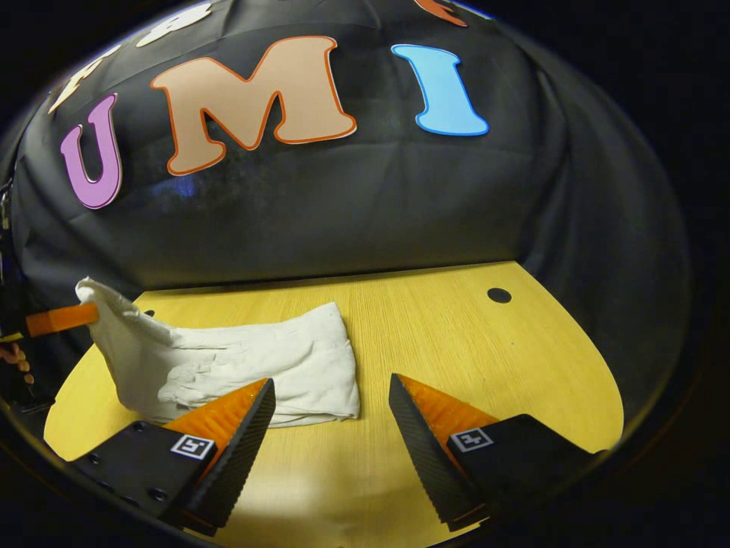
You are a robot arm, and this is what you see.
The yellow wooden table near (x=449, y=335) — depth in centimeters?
40
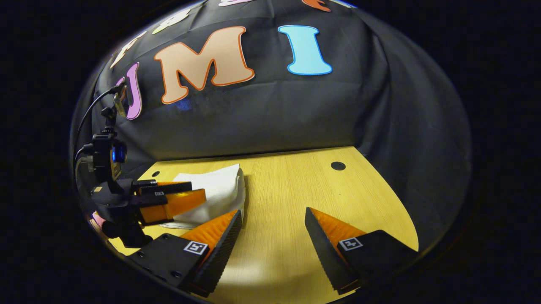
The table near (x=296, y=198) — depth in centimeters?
36
